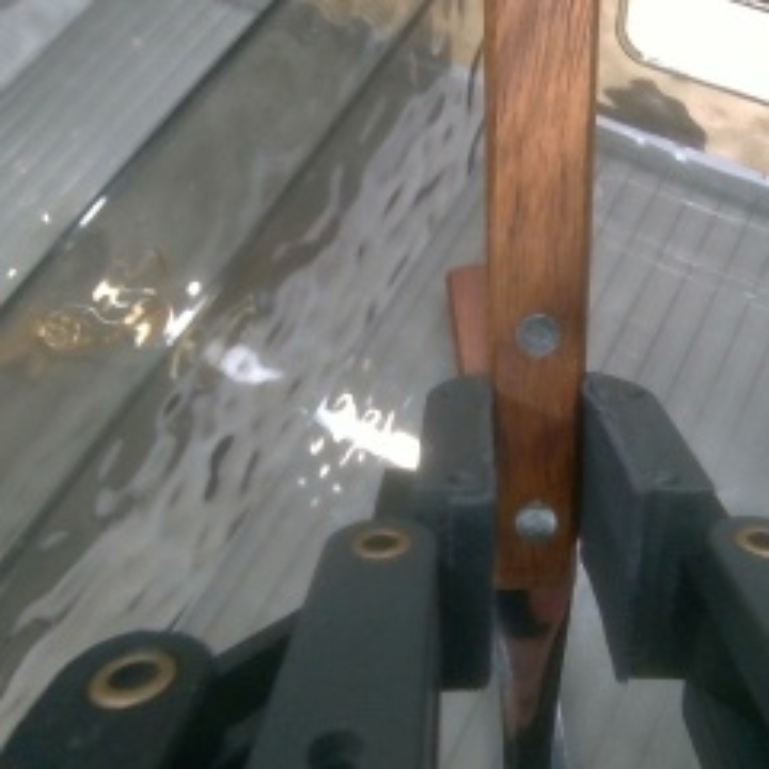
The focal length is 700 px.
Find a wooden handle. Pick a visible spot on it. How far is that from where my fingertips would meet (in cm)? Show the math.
Where the fingertips would meet: at (528, 425), depth ≈ 11.2 cm
Wooden handle: at (533, 75), depth ≈ 8.2 cm
Forward = object depth − fingertip depth = 8.2 − 11.2 = -3.0 cm
Right of the fingertips ≈ -0.2 cm
Down from the fingertips ≈ -4.3 cm
Distance = √(forward² + right² + down²) = √((-3.0)² + (-0.2)² + (-4.3)²) = 5.2 cm
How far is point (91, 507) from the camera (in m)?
0.131
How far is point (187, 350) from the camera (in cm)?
13.9
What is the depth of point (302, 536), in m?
0.193
